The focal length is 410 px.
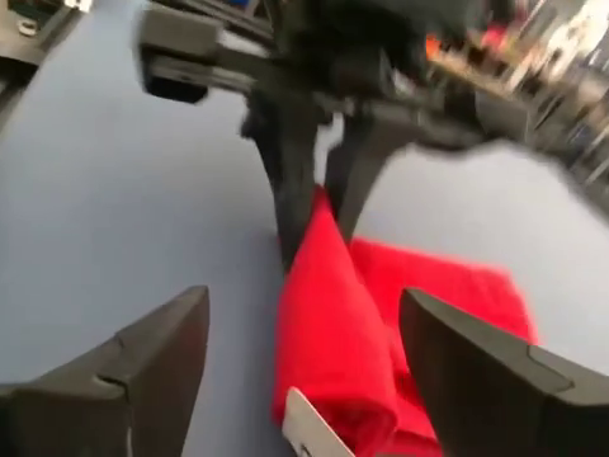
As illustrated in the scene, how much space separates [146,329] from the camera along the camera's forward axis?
0.240 feet

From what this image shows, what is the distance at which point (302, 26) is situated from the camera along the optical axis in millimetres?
177

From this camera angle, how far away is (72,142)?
0.669 ft

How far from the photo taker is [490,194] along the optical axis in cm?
45.2

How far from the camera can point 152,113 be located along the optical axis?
10.35 inches

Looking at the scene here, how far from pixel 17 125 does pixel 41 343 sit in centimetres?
13.0

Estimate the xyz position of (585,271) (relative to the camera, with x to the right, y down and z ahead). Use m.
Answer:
(0.258, 0.039, 0.403)

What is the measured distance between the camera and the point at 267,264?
205 millimetres

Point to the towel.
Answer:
[334,324]

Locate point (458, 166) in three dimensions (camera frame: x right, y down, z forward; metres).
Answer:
(0.171, -0.069, 0.478)

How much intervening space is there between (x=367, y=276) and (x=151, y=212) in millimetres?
113

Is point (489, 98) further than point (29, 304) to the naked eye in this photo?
Yes

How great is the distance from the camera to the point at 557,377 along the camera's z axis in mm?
66

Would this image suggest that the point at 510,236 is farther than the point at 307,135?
Yes

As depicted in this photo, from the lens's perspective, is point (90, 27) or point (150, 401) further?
point (90, 27)

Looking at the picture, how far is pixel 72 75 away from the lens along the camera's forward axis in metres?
0.254

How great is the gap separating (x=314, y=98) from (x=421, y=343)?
12.4cm

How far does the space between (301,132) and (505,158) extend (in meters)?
0.517
